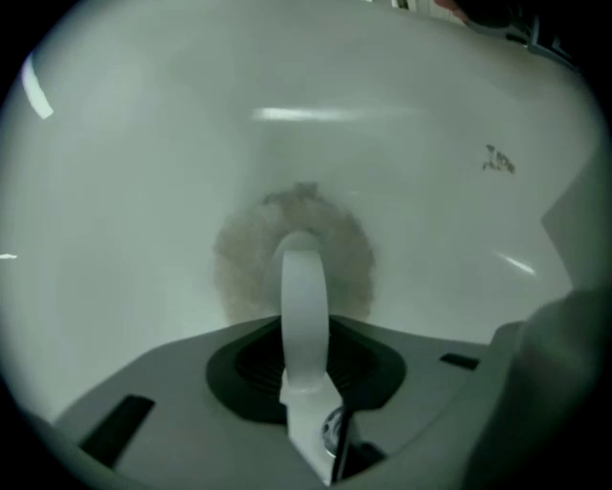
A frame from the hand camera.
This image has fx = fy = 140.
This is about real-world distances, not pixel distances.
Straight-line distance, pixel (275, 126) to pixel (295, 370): 23.9 centimeters.
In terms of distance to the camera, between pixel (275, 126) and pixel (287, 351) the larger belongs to pixel (275, 126).
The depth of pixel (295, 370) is 7.6 centimeters.
